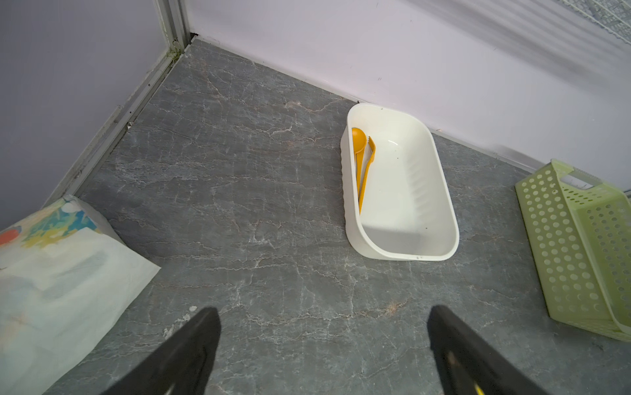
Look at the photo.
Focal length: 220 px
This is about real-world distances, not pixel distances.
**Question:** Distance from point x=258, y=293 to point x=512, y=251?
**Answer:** 47.4 cm

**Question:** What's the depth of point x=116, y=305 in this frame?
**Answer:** 20.6 cm

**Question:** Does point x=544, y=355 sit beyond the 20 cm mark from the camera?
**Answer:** Yes

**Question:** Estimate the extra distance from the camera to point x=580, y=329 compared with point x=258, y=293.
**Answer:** 12.7 cm

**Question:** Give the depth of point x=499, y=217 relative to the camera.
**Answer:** 45.9 cm

